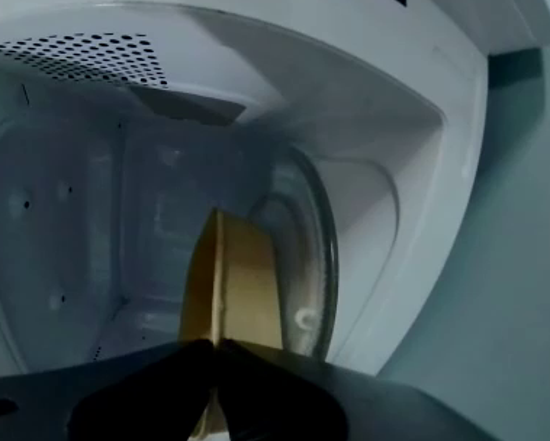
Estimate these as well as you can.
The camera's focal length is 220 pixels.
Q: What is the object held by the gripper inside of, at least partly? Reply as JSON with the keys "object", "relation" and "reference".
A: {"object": "yellowish container", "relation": "in", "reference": "microwave"}
Q: Tell me whether the spot at 122,153 is closer to the camera than the yellow container at pixel 241,276. Write 1 for yes and 0 for no.
A: 0
Q: The yellow container at pixel 241,276 is how far from the spot at pixel 38,211 (meters)? A rough figure will do.
A: 0.17 meters
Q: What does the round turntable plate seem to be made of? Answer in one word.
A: glass
Q: Now determine: the spot at pixel 38,211 or the spot at 285,42, which is farther from the camera?
A: the spot at pixel 38,211
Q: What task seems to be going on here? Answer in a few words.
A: moving a container in a microwave
Q: Which is at less depth: the spot at 289,335 or the spot at 335,270?
A: the spot at 335,270
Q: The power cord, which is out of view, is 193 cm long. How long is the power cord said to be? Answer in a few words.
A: 193 cm
